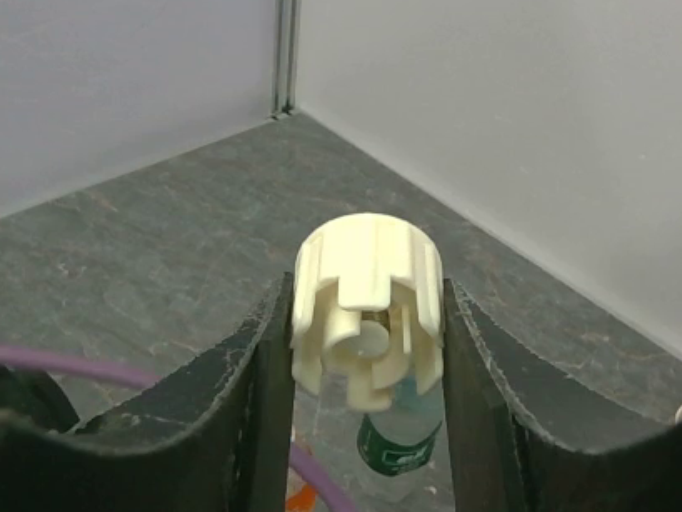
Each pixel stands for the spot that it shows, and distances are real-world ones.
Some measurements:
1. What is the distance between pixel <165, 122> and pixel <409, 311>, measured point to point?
38.1in.
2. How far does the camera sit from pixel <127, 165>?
37.6in.
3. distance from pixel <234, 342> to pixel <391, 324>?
1.3in.
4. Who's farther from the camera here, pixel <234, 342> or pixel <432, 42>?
Pixel <432, 42>.
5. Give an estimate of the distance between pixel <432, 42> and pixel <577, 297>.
15.5in.
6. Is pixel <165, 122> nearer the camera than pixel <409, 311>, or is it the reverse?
Pixel <409, 311>.
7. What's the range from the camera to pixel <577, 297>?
32.6in.
